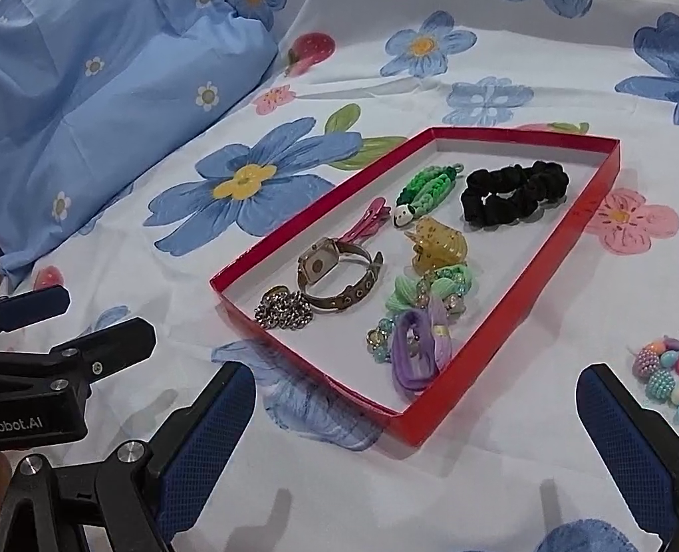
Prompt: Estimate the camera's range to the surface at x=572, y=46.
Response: 40.8 cm.

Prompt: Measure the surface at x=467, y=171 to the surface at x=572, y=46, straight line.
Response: 27.4 cm.

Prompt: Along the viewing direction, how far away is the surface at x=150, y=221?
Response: 48.2 cm.

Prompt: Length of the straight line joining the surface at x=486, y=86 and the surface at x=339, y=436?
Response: 43.2 cm.

